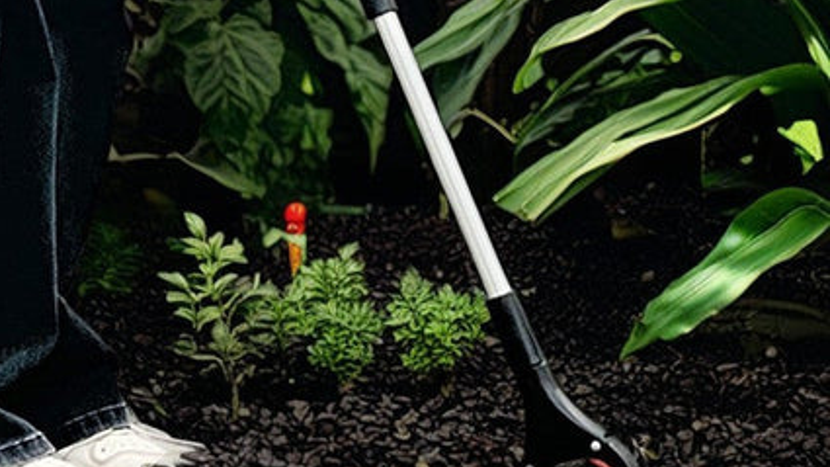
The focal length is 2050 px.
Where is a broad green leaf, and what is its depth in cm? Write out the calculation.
Position in the image: (639, 135)
Endpoints: (498, 202), (811, 65)
Apparent size = √((811 - 498)² + (202 - 65)²) = 342 px
Real size ≈ 34.5 cm
Distance = focal length · real size / apparent size = 2050 · 34.5 / 342 = 206.8 cm
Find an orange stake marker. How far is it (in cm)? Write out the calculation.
Position in the image: (299, 231)
Endpoints: (293, 276), (295, 202)
Apparent size = √((295 - 293)² + (276 - 202)²) = 74 px
Real size ≈ 9.1 cm
Distance = focal length · real size / apparent size = 2050 · 9.1 / 74 = 252.1 cm
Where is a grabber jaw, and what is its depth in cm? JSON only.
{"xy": [567, 446], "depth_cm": 167.8}
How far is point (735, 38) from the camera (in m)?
2.19
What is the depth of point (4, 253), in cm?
181.2
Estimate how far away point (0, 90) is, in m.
1.82
